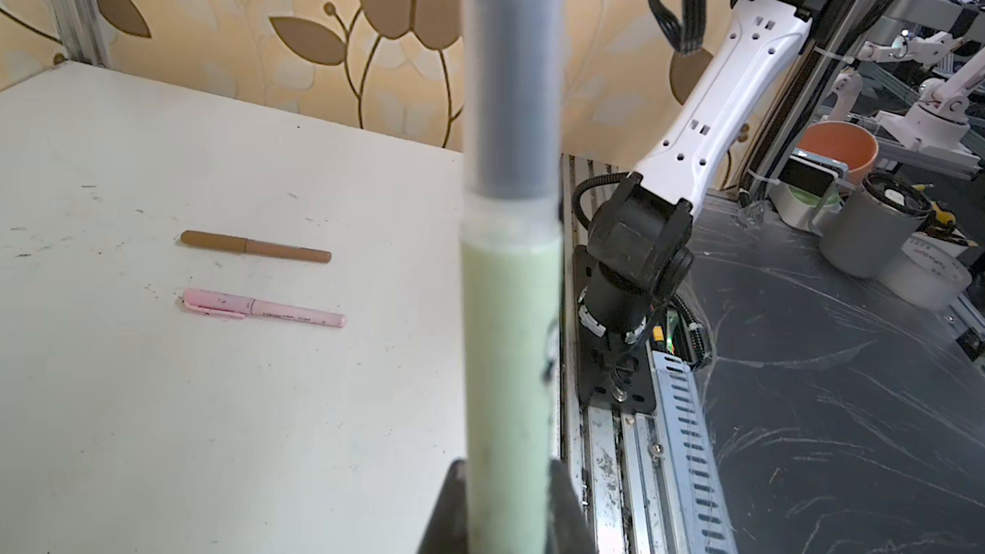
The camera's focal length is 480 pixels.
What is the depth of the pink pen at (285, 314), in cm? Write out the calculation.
Physical span ≈ 13.8 cm
Edge pixels: (182, 298), (343, 324)
Span in the image = √((343 − 182)² + (324 − 298)²) = 163 px
Depth = focal length × physical span / span in the image = 480 × 13.8 / 163 = 40.6 cm
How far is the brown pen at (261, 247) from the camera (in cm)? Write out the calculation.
Physical span ≈ 14.1 cm
Edge pixels: (180, 236), (330, 258)
Span in the image = √((330 − 180)² + (258 − 236)²) = 152 px
Depth = focal length × physical span / span in the image = 480 × 14.1 / 152 = 44.5 cm
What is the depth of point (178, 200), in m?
0.510
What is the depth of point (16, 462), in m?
0.308
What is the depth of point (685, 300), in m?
0.548
